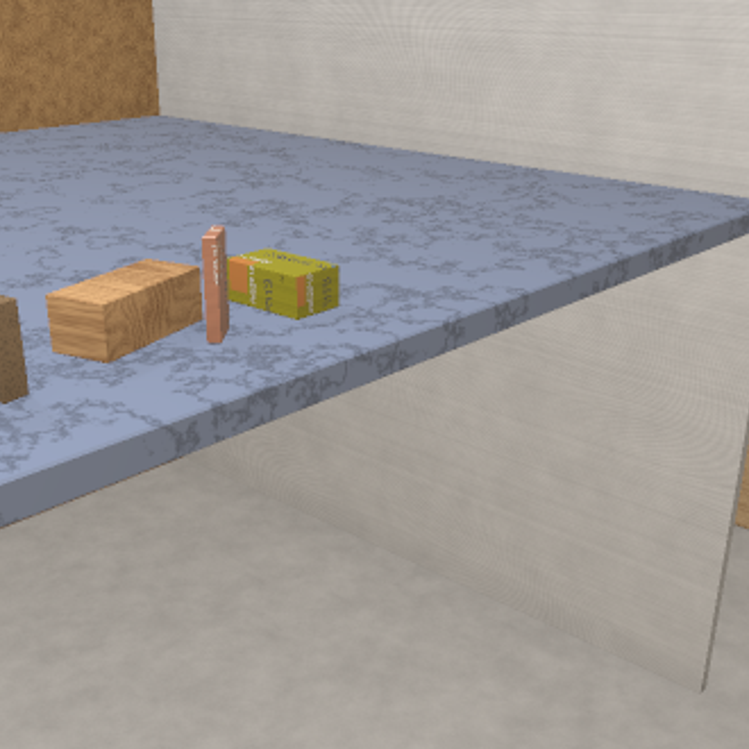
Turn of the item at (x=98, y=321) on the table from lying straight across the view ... 64 deg
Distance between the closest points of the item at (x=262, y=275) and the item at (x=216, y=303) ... 0.053 m
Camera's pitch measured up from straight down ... 69 deg
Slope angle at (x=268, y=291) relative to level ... 90 deg
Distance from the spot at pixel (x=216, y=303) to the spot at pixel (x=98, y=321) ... 0.094 m
